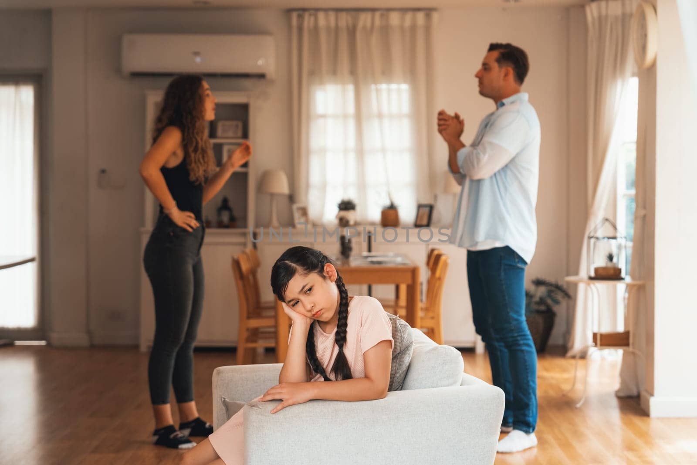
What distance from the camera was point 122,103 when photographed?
5.84m

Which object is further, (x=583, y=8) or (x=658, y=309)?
(x=583, y=8)

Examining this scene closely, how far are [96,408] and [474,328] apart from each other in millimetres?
2885

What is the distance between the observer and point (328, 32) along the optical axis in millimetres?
5785

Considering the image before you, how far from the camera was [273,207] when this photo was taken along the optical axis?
5699 millimetres

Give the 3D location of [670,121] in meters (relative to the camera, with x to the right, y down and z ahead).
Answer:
(1.62, -0.56, 3.61)

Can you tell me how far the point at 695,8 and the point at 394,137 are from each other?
4012mm

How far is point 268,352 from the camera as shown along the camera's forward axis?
568cm

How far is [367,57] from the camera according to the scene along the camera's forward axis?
577 centimetres

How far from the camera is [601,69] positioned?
5.34 meters

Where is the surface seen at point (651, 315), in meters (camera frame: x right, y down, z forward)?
(1.56, 0.43, 3.69)

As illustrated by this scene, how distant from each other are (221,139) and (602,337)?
3202 millimetres

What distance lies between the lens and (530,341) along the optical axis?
3.11 m

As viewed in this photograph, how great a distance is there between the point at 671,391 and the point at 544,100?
2.83 meters

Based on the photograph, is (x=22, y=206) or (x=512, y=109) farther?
(x=22, y=206)

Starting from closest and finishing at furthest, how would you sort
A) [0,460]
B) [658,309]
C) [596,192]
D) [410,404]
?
[410,404], [0,460], [658,309], [596,192]

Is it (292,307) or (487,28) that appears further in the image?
(487,28)

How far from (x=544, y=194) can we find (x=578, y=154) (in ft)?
1.34

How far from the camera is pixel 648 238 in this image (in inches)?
148

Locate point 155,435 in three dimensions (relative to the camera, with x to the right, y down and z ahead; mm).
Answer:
(-867, 911, 3211)

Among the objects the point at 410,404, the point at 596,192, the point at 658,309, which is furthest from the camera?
the point at 596,192

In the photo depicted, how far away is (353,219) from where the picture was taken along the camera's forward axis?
188 inches

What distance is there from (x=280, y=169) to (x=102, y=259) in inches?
64.7
